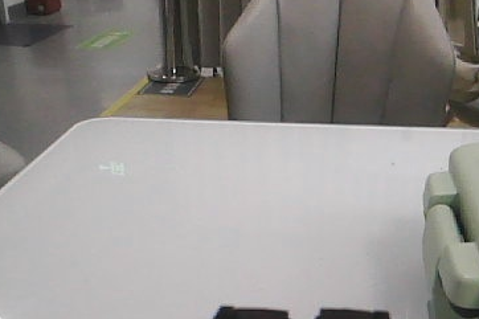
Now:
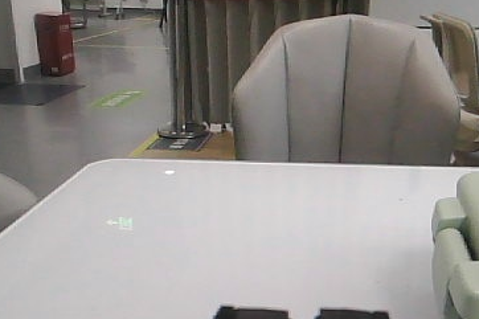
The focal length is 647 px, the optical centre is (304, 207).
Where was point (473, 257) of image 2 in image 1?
[462, 237]
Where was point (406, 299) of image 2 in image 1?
[397, 271]
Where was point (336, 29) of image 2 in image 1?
out of view
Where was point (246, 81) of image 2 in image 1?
[237, 32]
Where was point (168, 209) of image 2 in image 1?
[159, 173]
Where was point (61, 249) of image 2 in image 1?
[52, 216]
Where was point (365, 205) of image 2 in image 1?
[358, 169]
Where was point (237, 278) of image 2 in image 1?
[229, 248]
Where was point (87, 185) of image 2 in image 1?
[77, 147]
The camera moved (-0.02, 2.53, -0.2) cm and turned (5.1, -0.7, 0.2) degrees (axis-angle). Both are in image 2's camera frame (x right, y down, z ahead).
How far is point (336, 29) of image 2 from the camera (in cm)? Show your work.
In image 1: out of view, so can't triangulate
Depth ≈ 148.0 cm
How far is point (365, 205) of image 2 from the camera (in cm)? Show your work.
In image 1: (358, 169)
Lens distortion: small
Without the rotation = (358, 169) rotated by (-5.1, 0.7, -0.2) degrees = (366, 226)
Parallax in y = 226 - 205 = 21 px
Pixels from centre = 226 - 207 = 19 px
Depth = (focal length × move down - pixels from centre × move ahead) / parallax = (647 × 2.53 - 19 × (-0.2)) / 21 = (1636.91 - (-3.8)) / 21 = 1640.71 / 21 = 78.1 cm
